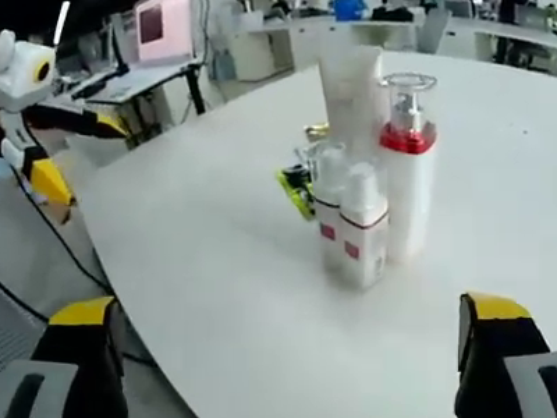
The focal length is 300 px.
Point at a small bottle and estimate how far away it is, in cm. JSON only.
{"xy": [364, 204], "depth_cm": 19.2}
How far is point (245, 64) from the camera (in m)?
3.74
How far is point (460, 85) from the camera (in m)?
0.65
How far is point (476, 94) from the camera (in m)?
0.59
